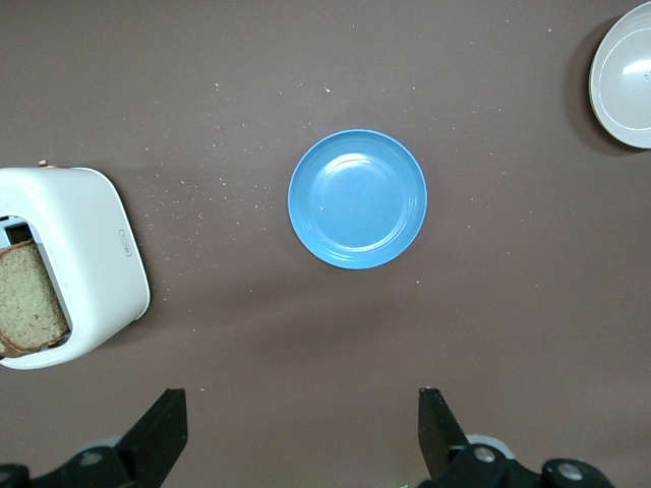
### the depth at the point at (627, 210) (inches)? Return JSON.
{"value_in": 23.8}

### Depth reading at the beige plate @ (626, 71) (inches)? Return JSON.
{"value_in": 22.0}

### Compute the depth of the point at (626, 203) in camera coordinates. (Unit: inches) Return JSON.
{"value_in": 23.7}

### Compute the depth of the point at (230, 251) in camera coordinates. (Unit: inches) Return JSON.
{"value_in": 23.1}

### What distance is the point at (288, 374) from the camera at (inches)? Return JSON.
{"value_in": 24.7}

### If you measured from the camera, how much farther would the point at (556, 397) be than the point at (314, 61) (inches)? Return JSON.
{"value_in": 4.2}

